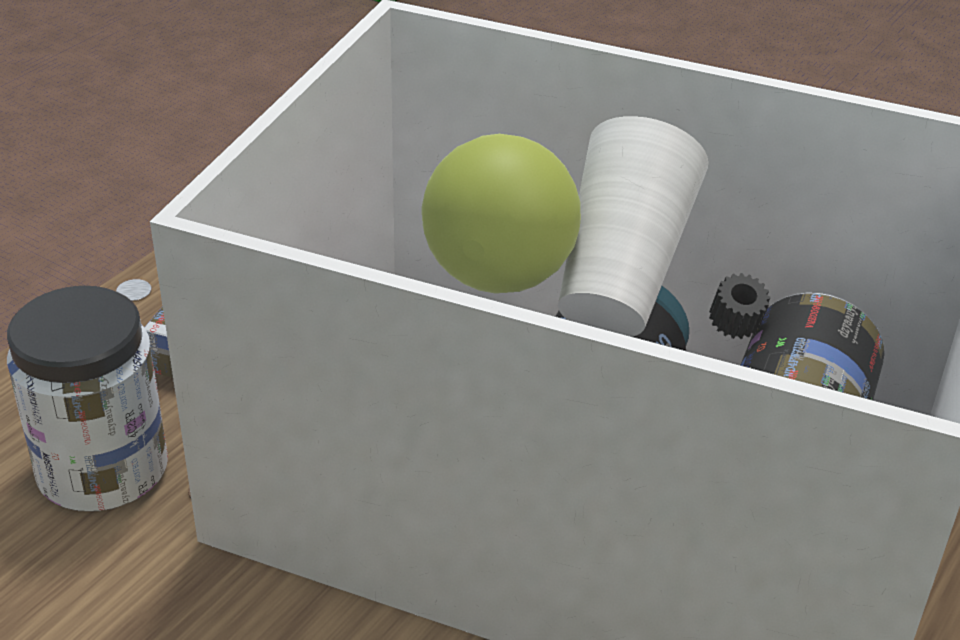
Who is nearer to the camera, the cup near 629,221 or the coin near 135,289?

The cup

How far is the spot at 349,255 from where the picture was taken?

Approx. 87.2cm

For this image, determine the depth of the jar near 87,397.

Approx. 74.7cm

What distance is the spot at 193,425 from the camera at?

Approx. 72.8cm

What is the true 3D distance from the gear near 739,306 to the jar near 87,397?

Approx. 35.7cm

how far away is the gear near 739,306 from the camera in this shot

Approx. 76.0cm

